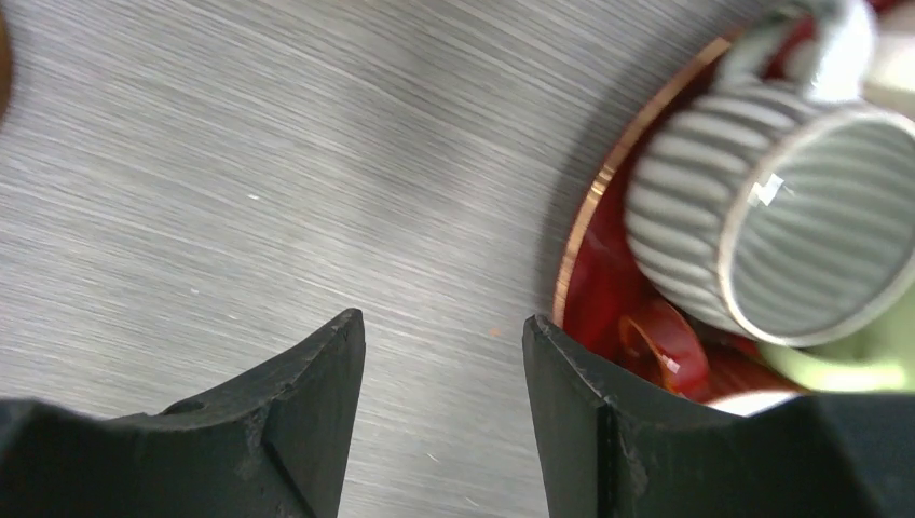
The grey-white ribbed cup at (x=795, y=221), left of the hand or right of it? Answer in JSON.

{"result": "right"}

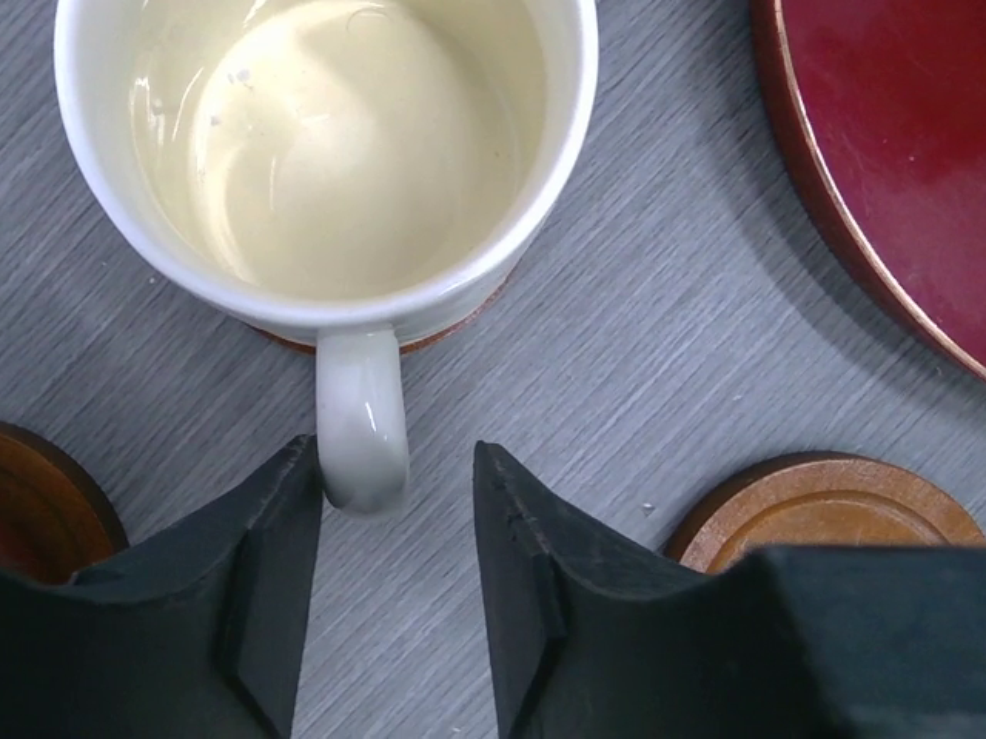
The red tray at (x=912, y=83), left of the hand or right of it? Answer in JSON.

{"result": "right"}

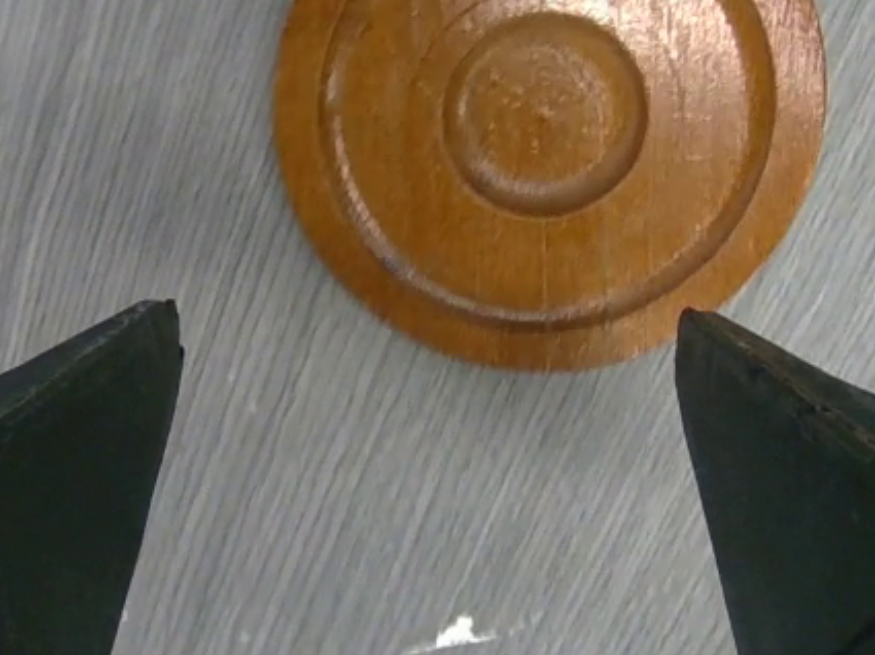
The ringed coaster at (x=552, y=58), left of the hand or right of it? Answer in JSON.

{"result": "right"}

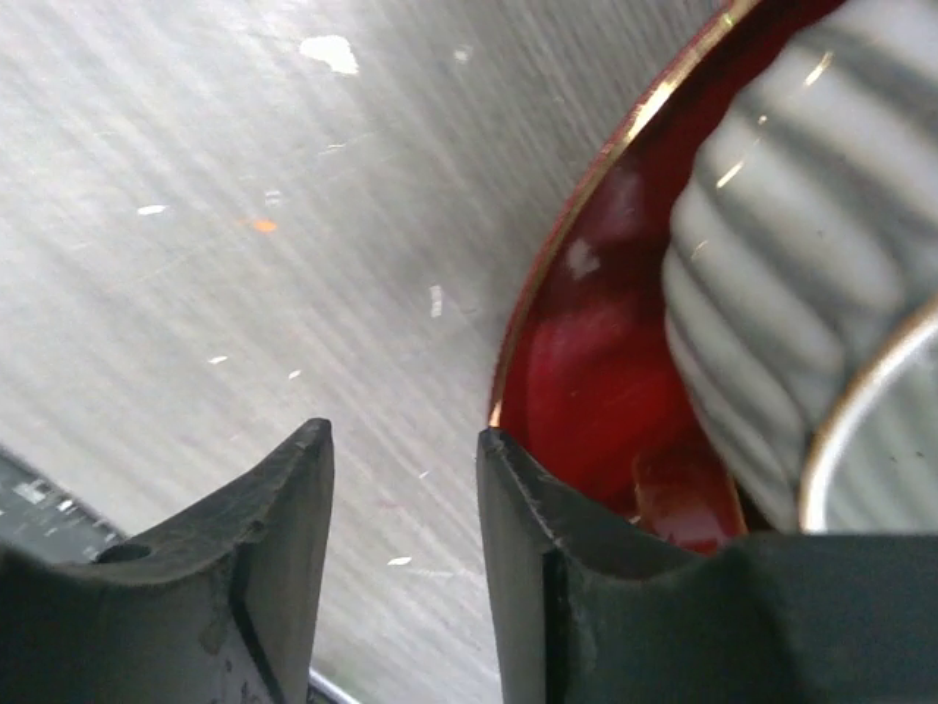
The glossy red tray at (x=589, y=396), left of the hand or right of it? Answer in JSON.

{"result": "right"}

